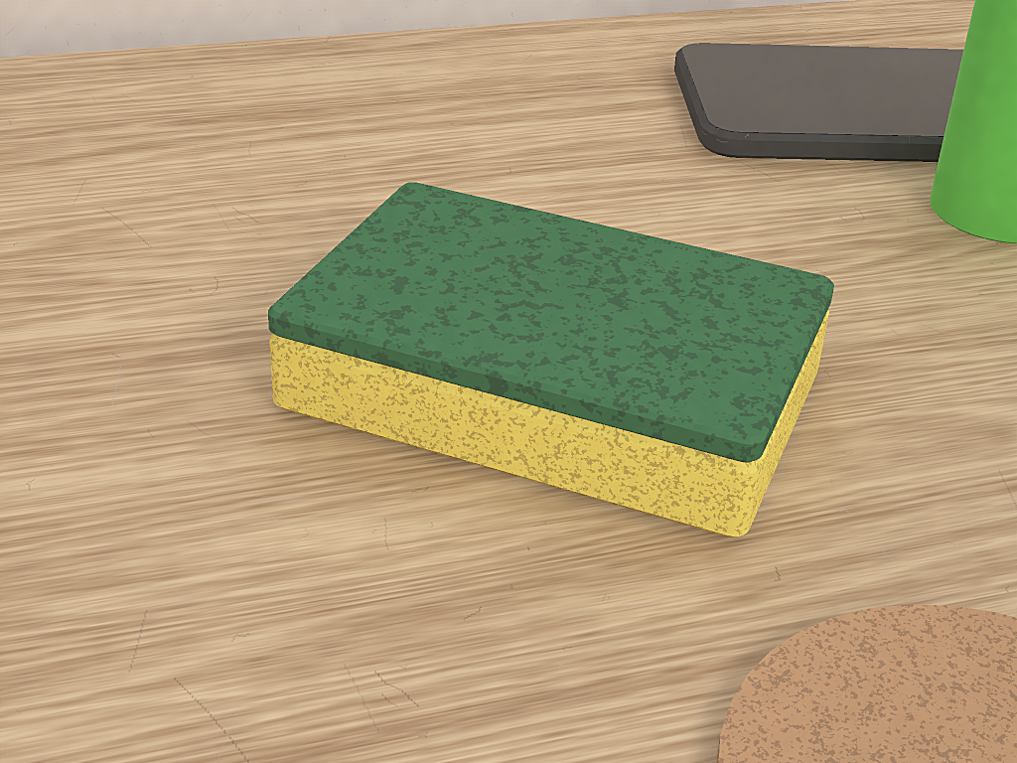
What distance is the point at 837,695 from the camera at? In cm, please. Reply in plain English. About 25.3 centimetres from the camera.
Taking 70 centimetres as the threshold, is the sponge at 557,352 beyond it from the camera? No
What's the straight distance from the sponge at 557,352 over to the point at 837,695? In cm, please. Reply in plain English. About 8.9 centimetres.
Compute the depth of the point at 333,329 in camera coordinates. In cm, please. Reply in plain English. It's roughly 30.3 centimetres from the lens.
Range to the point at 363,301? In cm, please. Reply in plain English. I'd say 31.2 centimetres.
